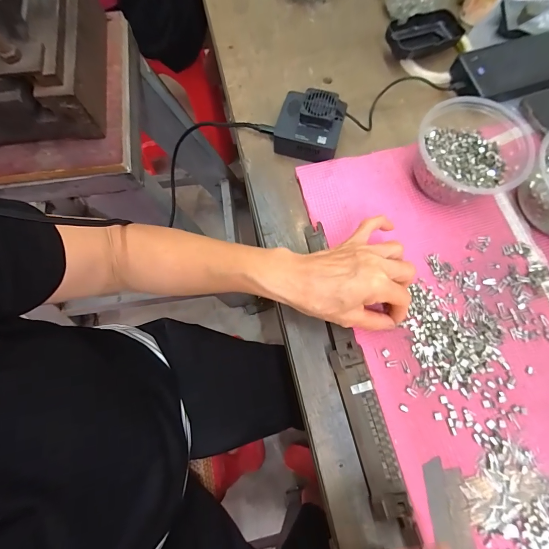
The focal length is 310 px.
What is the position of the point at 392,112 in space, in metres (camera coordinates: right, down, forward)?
(0.157, -0.214, 0.418)

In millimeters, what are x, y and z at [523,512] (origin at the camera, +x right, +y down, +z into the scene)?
(223, 213, 277)

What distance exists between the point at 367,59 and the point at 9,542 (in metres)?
0.60

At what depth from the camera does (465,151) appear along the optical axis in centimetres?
36.6

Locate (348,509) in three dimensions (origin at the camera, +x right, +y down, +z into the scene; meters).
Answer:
(0.069, 0.219, 0.289)

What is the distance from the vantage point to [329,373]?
1.075ft

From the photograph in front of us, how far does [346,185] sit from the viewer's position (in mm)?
377

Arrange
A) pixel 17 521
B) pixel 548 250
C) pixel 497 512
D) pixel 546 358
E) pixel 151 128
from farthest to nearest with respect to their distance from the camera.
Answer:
pixel 151 128 > pixel 548 250 > pixel 546 358 > pixel 497 512 > pixel 17 521

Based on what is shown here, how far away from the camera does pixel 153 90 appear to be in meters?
0.61

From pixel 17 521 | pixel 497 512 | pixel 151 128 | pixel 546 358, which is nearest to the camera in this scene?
pixel 17 521

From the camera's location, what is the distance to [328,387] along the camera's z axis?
323mm

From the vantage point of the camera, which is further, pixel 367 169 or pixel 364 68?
pixel 364 68

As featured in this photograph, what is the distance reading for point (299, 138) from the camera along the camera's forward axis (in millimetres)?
372

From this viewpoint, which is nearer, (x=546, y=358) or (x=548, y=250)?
(x=546, y=358)

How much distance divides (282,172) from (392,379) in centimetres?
26.9

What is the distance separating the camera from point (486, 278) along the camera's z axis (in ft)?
1.12

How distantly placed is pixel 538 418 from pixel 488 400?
0.158ft

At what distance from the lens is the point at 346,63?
0.45 m

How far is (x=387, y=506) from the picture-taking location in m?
0.28

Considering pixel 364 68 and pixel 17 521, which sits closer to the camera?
pixel 17 521

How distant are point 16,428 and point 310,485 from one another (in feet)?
2.89

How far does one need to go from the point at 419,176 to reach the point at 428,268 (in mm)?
104

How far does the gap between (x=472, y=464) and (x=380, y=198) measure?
0.28 meters
